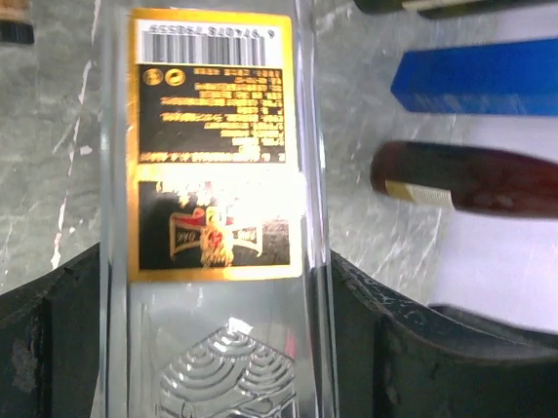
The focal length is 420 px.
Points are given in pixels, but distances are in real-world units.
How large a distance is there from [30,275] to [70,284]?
0.745 feet

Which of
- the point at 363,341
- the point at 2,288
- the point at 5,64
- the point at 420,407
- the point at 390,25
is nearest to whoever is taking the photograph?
the point at 420,407

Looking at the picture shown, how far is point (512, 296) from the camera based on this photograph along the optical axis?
68.8cm

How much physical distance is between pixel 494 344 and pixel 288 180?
74mm

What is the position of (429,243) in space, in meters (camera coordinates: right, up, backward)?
(0.232, -0.053, -0.681)

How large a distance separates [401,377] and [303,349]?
0.058 metres

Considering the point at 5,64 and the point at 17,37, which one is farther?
the point at 5,64

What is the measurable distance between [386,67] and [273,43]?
417 millimetres

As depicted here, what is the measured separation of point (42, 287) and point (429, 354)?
0.278ft

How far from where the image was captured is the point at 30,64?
10.25 inches

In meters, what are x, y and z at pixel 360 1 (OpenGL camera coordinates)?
(0.085, 0.220, -0.451)

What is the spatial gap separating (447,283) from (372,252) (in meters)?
0.246

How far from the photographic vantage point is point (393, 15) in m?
0.507

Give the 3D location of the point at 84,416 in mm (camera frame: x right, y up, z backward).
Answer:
(-54, -58, -112)

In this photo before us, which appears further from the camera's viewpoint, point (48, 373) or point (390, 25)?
point (390, 25)

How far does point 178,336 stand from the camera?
124mm

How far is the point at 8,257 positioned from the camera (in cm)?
27.4

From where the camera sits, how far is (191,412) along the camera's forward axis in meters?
0.122

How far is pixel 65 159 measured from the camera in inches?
11.32

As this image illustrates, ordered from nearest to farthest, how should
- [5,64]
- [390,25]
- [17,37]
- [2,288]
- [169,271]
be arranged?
[169,271], [17,37], [5,64], [2,288], [390,25]

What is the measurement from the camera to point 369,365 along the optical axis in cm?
9.8

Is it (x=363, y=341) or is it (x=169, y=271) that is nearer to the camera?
(x=363, y=341)

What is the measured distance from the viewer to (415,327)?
0.271 ft
